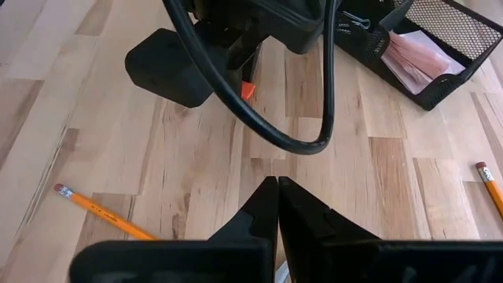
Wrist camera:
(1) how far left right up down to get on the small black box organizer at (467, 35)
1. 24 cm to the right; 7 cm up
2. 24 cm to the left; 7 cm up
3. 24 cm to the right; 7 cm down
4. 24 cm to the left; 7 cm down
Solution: 1
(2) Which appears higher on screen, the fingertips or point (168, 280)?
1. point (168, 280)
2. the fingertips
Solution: 2
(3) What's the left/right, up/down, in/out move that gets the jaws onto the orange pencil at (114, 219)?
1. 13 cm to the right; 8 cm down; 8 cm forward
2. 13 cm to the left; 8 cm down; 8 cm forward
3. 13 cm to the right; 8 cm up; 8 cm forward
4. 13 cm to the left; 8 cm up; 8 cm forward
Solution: 2
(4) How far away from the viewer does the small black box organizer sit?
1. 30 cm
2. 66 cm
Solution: 1
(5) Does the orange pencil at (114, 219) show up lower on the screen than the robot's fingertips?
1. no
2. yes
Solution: 2
